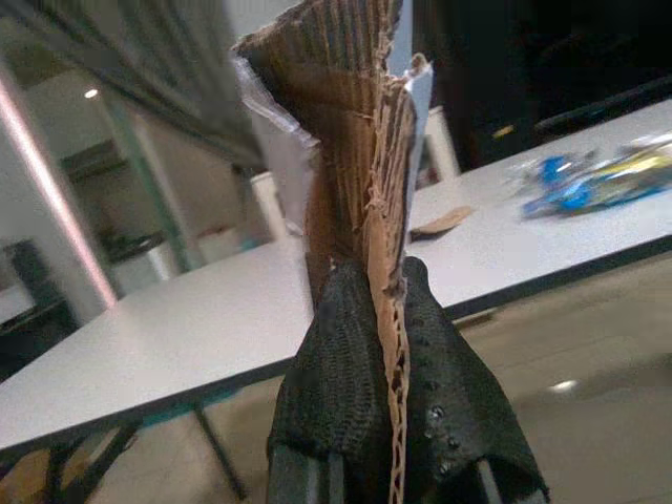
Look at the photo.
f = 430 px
Q1. Between the surface at 373,335 and the surface at 231,371, what's closest to the camera?
A1. The surface at 373,335.

Q2. what depth is the surface at 515,427 at
A2. 2.4 inches.

Q3. How much further from the camera does the surface at 328,23 appear to be than the surface at 321,358?
A3. 1.1 inches.

Q4. Along the viewing direction, how far away is the surface at 347,311?
A4. 2.8 inches.

Q5. The surface at 419,353 — depth?
A5. 2.5 inches.

